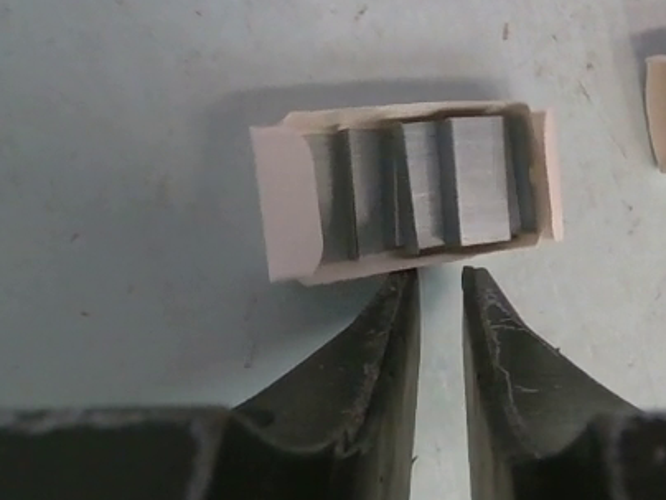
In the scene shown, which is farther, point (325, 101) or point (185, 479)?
point (325, 101)

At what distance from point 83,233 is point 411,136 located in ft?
0.202

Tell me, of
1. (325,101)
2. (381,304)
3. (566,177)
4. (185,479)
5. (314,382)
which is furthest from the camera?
(566,177)

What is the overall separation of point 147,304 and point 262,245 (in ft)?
0.077

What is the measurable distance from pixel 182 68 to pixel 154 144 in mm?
15

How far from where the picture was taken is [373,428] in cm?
7.3

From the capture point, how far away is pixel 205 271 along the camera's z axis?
0.140 m

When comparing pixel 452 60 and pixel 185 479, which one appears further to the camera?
pixel 452 60

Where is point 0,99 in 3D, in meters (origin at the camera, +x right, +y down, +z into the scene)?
(-0.055, -0.025, 0.127)

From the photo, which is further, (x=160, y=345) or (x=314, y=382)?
(x=160, y=345)

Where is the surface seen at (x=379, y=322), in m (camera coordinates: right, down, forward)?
(0.008, 0.011, 0.110)

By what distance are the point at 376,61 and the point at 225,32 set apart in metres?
0.031

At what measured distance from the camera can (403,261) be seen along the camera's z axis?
14.0 cm

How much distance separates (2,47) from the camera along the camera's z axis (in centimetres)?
12.6

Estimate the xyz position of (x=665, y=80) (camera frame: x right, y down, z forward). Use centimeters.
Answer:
(8.2, -4.2, 16.3)

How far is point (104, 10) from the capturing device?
0.131m

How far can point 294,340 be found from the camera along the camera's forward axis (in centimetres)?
14.7

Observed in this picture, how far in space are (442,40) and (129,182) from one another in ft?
0.234

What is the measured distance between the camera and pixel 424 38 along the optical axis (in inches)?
5.95

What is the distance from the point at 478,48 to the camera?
15.6 centimetres

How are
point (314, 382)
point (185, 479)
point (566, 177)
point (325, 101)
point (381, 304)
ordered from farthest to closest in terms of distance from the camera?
point (566, 177)
point (325, 101)
point (381, 304)
point (314, 382)
point (185, 479)

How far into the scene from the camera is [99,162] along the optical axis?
0.133 m
